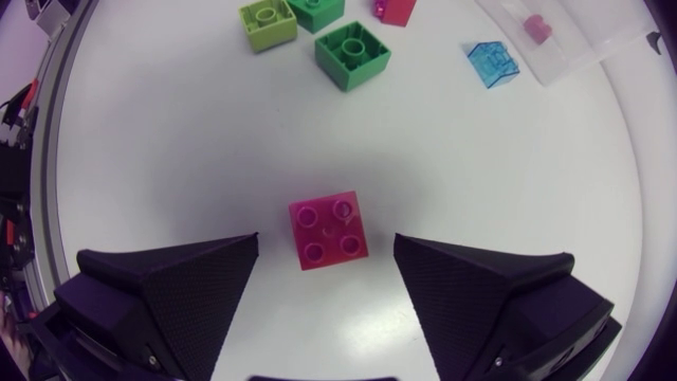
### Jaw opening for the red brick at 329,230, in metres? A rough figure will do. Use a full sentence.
From the image, the width of the red brick at 329,230 is estimated at 0.03 metres.

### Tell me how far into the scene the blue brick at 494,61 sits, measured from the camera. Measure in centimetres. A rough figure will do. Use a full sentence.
The blue brick at 494,61 is at a depth of 13 centimetres.

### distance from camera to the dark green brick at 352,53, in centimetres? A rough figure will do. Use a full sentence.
Looking through the camera, the dark green brick at 352,53 is about 13 centimetres away.

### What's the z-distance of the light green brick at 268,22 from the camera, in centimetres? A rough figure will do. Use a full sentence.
The camera is separated from the light green brick at 268,22 by 13 centimetres.

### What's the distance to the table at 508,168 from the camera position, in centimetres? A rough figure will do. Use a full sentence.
The distance between the lens and the table at 508,168 is 14 centimetres.

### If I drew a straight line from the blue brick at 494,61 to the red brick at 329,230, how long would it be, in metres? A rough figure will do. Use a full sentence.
The blue brick at 494,61 and the red brick at 329,230 sit about 0.16 metres from each other.

